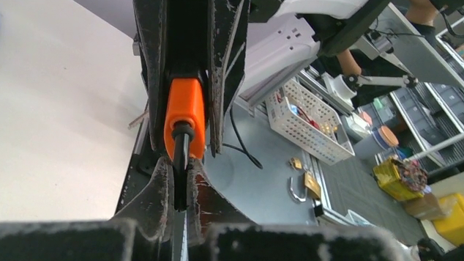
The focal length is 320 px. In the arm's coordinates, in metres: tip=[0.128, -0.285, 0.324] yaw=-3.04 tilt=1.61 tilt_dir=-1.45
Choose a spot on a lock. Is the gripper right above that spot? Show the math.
Lock: at (184, 105)
Where the gripper would land: below the image
Offset right in the image ≈ -0.009 m
Offset up in the image ≈ 0.020 m
Image right, in the arm's axes = (cos(yaw), sin(yaw)) = (cos(-3.04), sin(-3.04)) = (-0.995, -0.101)
Image up, in the arm's axes = (-sin(yaw), cos(yaw)) = (0.101, -0.995)
Move = offset right × image right + offset up × image up = -0.009 × (-0.995, -0.101) + 0.020 × (0.101, -0.995) = (0.011, -0.019) m
Goal = tip + move = (0.128, -0.285) + (0.011, -0.019) = (0.139, -0.304) m
Length of the move = √(0.011² + (-0.019)²) = 0.022 m
Lined up (within 0.02 m)? 0.022 ≥ 0.02, so no
